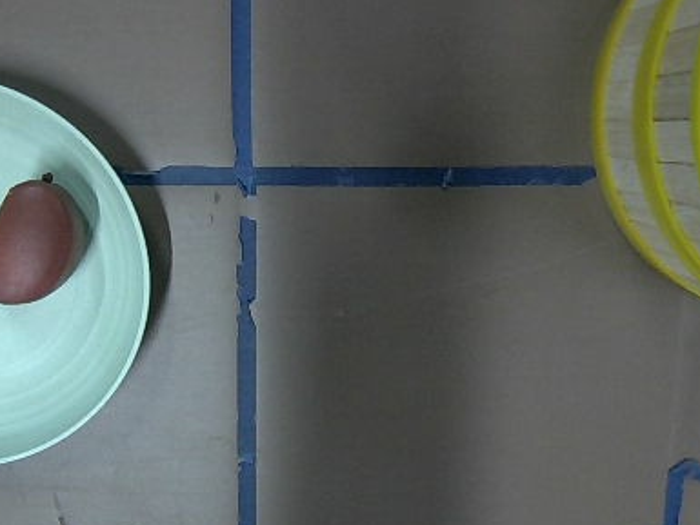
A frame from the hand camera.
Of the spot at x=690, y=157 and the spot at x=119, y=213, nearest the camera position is the spot at x=690, y=157.
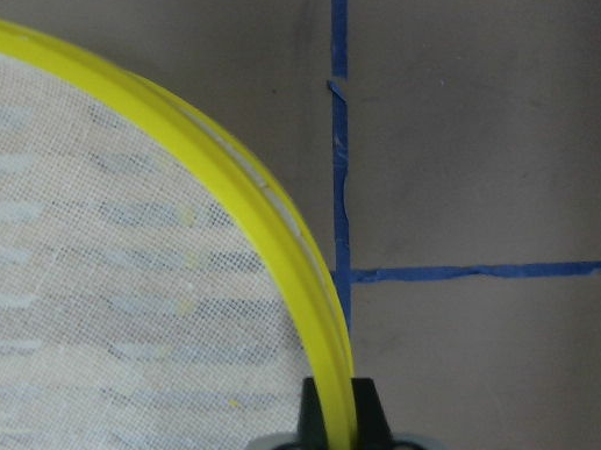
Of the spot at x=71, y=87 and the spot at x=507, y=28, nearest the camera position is the spot at x=71, y=87.
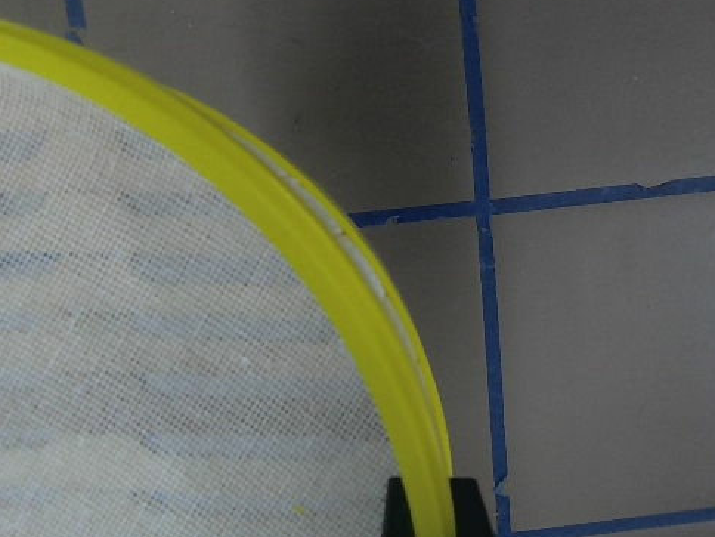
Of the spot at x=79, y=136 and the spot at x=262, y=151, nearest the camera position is the spot at x=262, y=151.
